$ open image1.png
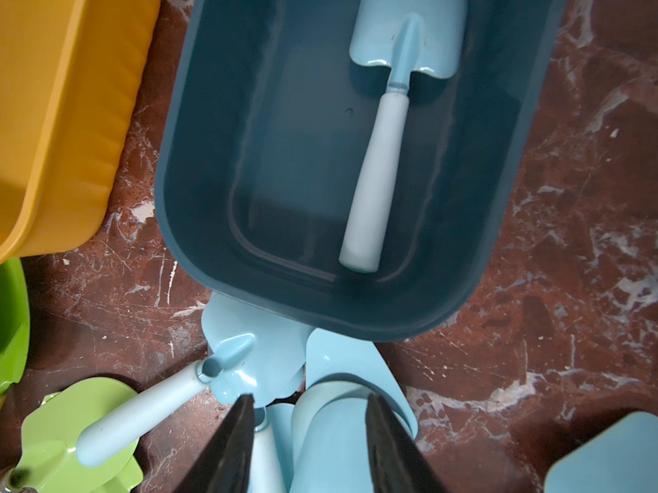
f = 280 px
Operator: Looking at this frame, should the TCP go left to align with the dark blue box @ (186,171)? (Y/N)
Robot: Y
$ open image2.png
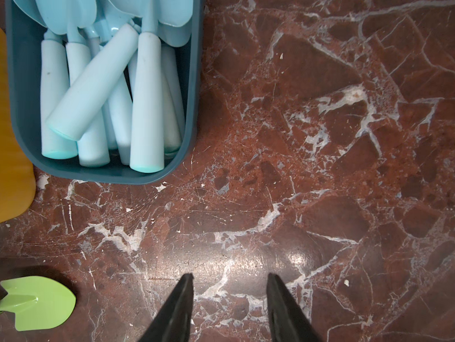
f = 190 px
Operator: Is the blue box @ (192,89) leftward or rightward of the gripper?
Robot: Left
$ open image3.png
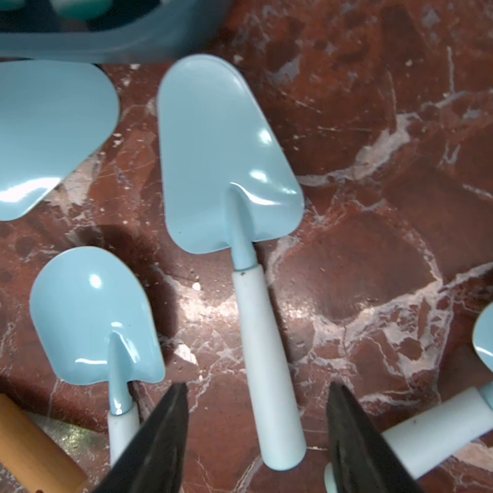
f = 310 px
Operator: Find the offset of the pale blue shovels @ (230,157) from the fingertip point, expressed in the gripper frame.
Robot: Left: 1 cm, up: 4 cm, forward: 9 cm
